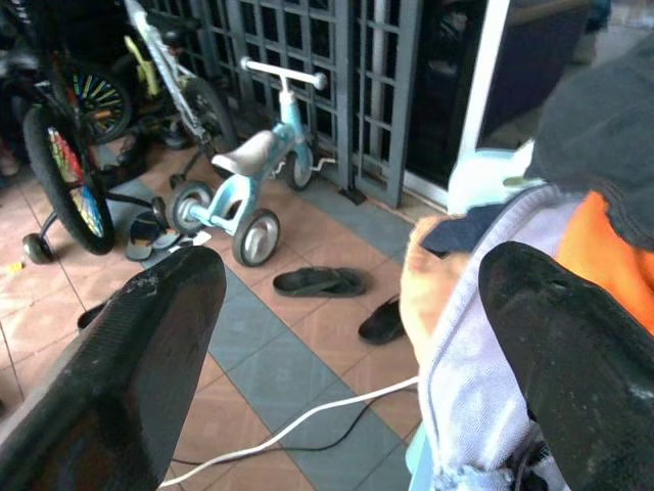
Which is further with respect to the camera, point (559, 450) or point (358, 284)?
point (358, 284)

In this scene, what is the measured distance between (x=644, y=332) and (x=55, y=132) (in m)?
1.405

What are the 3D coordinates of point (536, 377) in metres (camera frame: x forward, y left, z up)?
(0.079, -0.041, -0.026)

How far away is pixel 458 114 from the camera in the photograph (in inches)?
48.37

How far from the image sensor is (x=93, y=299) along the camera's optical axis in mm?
1156

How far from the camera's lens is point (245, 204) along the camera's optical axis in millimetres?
1232

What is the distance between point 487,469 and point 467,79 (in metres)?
1.140

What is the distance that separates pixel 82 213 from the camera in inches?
48.11

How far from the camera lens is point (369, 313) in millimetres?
1086

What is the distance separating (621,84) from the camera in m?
0.205

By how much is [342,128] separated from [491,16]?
501mm

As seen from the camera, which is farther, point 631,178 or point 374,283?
point 374,283

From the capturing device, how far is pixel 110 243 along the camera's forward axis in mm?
1248

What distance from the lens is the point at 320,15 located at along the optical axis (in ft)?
3.791

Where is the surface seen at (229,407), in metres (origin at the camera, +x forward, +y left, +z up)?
(0.931, 0.220, -0.369)

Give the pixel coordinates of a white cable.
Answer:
(296,422)

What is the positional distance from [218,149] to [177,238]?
366mm

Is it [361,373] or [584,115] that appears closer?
[584,115]
